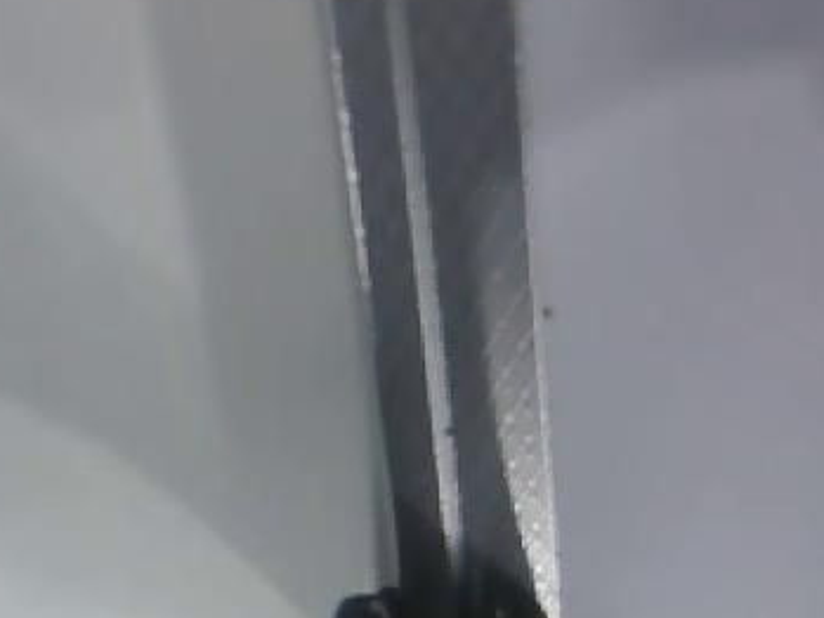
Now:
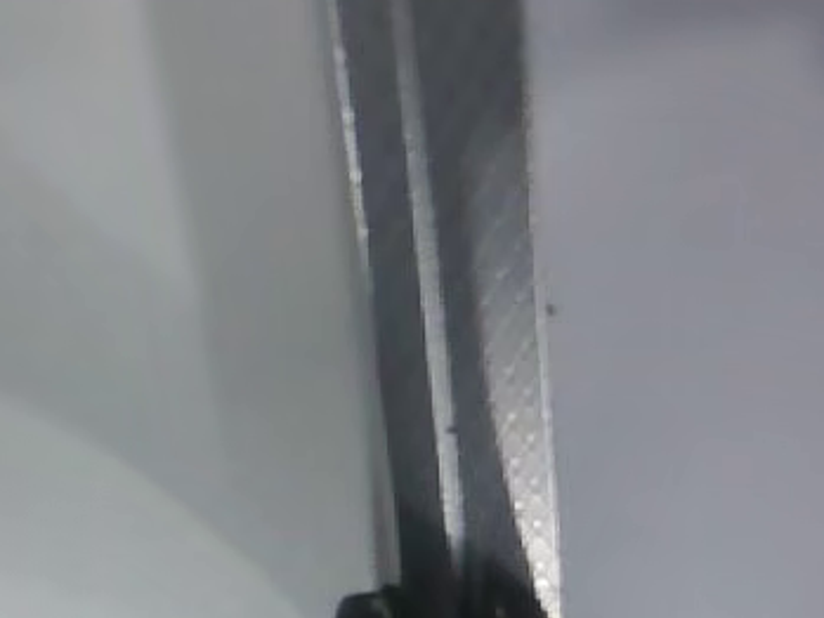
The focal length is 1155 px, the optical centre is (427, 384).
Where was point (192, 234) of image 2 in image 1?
[216, 301]
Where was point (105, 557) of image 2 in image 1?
[130, 610]
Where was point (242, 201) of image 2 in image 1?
[264, 270]
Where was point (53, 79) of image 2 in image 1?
[87, 157]
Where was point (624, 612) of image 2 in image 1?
out of view
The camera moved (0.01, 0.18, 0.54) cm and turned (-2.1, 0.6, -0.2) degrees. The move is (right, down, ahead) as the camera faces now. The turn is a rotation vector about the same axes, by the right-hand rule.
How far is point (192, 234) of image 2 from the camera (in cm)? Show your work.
In image 1: (216, 301)
Lens distortion: small
Corrected for the turn = (216, 301) rotated by (2.1, -0.6, 0.2) degrees = (203, 257)
Parallax in y = 257 - 234 = 23 px
Pixels from centre = 257 - 384 = -127 px
Depth = (focal length · move down - pixels from centre · move ahead) / parallax = (1155 · 0.18 - (-127) · 0.54) / 23 = (207.9 - (-68.58)) / 23 = 276.48 / 23 = 12.0 cm
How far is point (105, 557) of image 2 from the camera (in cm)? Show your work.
In image 1: (130, 610)
Lens distortion: small
Corrected for the turn = (130, 610) rotated by (2.1, -0.6, 0.2) degrees = (118, 566)
Parallax in x = 118 - 105 = 13 px
Pixels from centre = 118 - 427 = -309 px
Depth = (focal length · move right - pixels from centre · move ahead) / parallax = (1155 · 0.01 - (-309) · 0.54) / 13 = (11.55 - (-166.86)) / 13 = 178.41 / 13 = 13.7 cm
